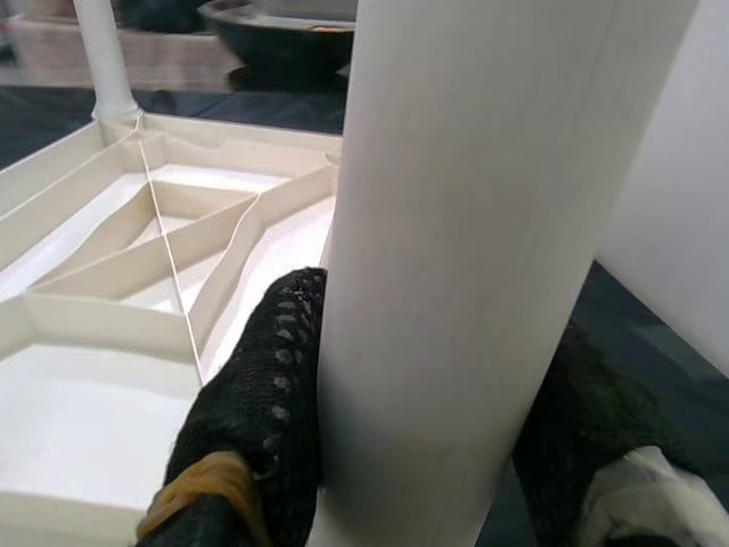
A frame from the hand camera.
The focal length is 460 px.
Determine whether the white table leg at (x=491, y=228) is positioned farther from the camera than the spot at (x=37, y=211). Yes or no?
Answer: no
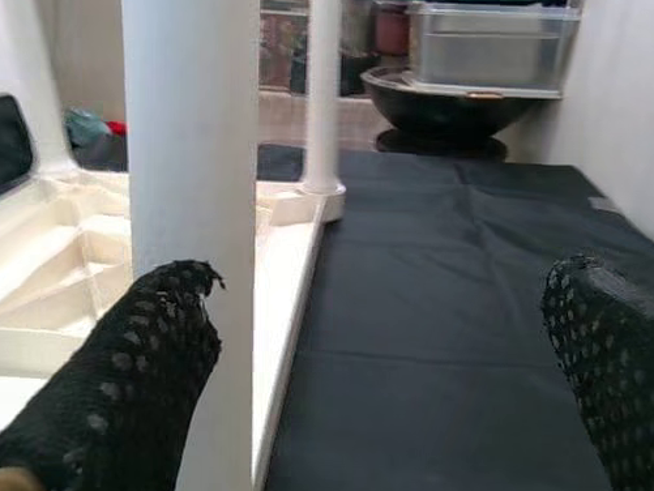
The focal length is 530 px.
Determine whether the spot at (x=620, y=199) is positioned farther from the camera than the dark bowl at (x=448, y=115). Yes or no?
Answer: no
